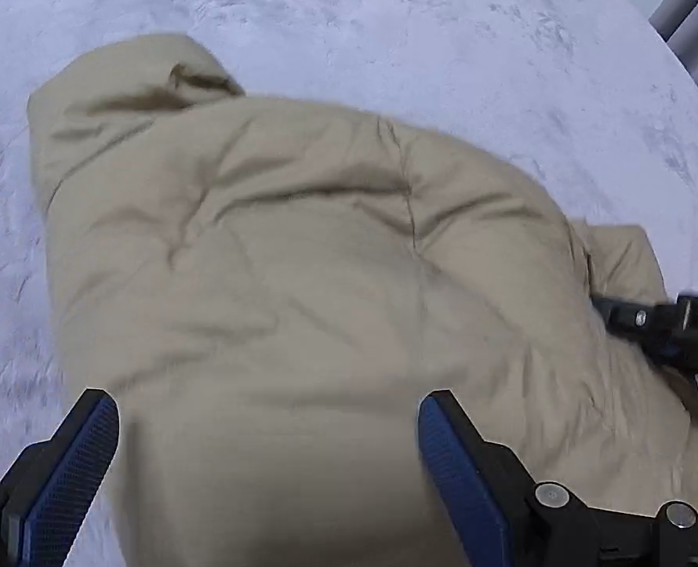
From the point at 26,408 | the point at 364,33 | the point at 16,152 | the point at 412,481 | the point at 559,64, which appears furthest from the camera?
the point at 559,64

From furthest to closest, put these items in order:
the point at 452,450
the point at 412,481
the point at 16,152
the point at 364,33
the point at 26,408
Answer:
1. the point at 364,33
2. the point at 16,152
3. the point at 26,408
4. the point at 412,481
5. the point at 452,450

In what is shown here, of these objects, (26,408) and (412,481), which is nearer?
(412,481)

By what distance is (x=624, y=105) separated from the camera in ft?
1.400

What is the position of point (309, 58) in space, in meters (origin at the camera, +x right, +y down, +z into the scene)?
(-0.025, -0.170, 0.340)

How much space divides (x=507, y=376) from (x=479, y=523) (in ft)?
0.237

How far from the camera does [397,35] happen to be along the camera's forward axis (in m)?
0.373

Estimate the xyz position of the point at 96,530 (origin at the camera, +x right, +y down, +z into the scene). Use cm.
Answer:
(-12.1, 12.7, 19.8)

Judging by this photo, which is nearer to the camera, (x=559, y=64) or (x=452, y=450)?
(x=452, y=450)

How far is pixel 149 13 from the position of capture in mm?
326

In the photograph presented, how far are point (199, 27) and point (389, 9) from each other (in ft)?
0.556

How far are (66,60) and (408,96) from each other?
26.2 centimetres

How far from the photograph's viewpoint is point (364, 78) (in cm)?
34.5

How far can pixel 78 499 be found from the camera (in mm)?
80

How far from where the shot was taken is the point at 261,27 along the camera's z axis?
1.123ft

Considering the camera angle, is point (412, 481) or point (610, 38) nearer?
point (412, 481)

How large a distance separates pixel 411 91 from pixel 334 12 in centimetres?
10.2

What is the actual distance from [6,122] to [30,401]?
0.645 feet

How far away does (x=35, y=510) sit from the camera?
0.203ft

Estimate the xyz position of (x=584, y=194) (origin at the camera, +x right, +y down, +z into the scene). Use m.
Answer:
(0.193, -0.069, 0.356)

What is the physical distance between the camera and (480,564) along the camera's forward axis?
7.5 centimetres

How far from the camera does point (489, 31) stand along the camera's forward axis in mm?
410

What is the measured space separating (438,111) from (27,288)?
12.13 inches
